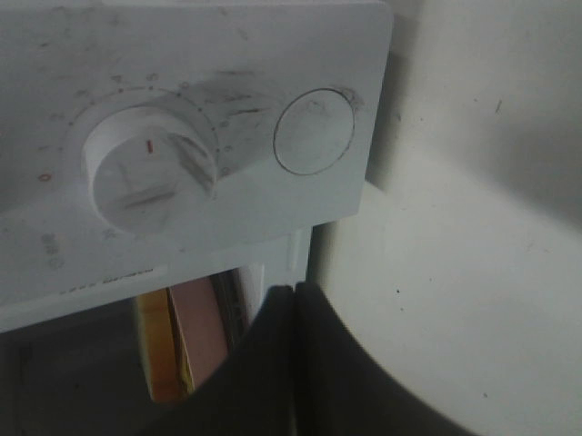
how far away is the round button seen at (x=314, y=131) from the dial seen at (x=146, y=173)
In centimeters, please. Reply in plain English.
Looks like 6.7 centimetres.
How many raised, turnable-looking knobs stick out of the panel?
There is one raised knob on the panel.
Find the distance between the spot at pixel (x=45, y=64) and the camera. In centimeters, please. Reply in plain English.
11.8 centimetres, roughly.
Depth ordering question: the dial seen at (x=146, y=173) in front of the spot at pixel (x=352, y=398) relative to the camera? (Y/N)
N.
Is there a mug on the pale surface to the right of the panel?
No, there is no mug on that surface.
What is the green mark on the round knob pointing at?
The mark on the knob is red, not green.
